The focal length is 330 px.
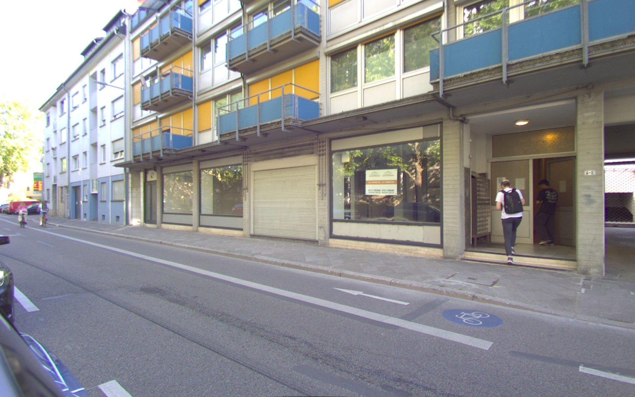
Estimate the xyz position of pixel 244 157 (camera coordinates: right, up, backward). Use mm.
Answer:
(-2720, 1554, -13185)

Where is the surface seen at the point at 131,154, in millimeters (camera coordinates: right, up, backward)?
(-11582, 2636, -21094)

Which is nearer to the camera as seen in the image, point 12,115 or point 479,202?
point 479,202

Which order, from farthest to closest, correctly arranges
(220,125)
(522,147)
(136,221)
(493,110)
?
(136,221) → (220,125) → (522,147) → (493,110)

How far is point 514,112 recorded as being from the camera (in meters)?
7.41

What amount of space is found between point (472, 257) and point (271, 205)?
7060 mm

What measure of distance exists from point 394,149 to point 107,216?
22619 millimetres

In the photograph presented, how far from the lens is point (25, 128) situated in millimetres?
74791

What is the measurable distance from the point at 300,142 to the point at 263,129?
1437mm

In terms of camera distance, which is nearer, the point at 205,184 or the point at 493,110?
the point at 493,110

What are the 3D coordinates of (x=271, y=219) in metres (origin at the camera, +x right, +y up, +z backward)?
(-1.54, -0.81, -12.32)

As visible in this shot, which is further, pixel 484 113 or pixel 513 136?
pixel 513 136

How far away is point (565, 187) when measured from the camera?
28.4ft

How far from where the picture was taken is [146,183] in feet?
65.0

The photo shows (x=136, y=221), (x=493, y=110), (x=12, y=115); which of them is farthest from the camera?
(x=12, y=115)

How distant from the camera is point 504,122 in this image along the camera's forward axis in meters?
8.34

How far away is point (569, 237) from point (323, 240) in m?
6.61

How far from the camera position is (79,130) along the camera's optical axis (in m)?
29.4

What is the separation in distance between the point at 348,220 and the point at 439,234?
2673mm

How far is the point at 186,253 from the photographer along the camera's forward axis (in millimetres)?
10607

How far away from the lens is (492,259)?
7.51 m

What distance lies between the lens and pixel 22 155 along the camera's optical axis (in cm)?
7628

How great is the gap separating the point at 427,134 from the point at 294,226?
5365 millimetres
